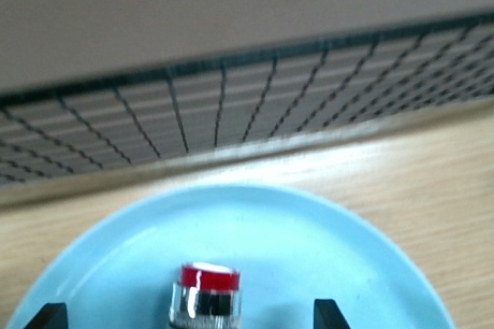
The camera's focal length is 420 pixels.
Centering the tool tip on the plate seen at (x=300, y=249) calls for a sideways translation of 4.6cm right.
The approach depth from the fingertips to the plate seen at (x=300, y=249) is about 2.0cm.
